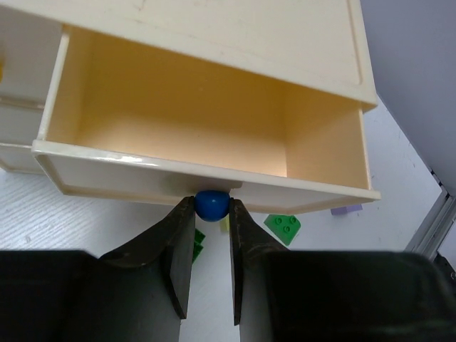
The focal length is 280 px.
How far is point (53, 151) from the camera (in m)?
0.09
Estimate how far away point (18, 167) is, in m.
0.28
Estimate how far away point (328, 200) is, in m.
0.15
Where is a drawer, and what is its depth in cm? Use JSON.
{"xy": [146, 124], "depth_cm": 18.5}
